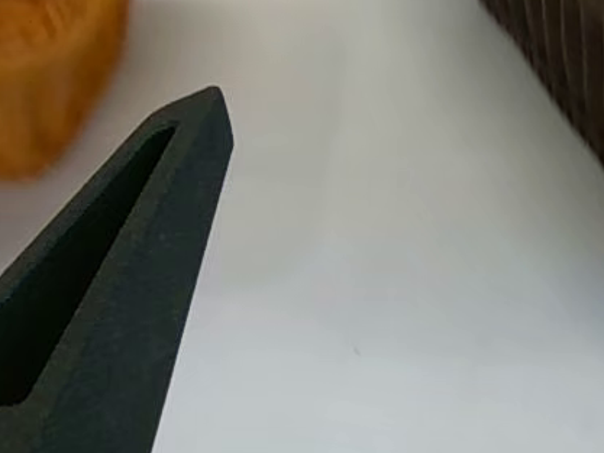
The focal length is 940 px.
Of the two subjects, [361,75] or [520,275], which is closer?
[520,275]

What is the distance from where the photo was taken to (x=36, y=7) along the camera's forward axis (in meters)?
0.508

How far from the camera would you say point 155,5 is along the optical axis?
0.516 meters

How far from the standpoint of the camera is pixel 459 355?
0.334 m

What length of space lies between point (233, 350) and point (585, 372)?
0.409ft

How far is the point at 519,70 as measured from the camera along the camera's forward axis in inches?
17.89

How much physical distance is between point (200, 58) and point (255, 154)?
8.1cm

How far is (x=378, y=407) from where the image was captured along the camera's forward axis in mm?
323

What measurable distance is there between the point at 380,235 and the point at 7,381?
0.294 m

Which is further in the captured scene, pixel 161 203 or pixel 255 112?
pixel 255 112

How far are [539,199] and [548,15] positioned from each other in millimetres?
84

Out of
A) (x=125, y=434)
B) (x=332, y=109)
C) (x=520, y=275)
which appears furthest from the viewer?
(x=332, y=109)

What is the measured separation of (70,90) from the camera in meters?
0.396

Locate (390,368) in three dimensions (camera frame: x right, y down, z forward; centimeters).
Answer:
(3.2, 4.9, 33.3)

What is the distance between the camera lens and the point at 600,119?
1.250 feet

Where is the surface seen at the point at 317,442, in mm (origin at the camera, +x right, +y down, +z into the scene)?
(7, 70, 316)

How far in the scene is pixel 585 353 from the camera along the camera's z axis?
329mm

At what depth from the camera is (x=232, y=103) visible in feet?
1.474

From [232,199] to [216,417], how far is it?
0.348 ft

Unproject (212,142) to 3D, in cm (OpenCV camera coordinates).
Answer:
(-1.0, -1.1, 11.9)

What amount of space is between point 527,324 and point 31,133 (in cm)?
20.7

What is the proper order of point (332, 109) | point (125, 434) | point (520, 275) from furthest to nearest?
point (332, 109) → point (520, 275) → point (125, 434)
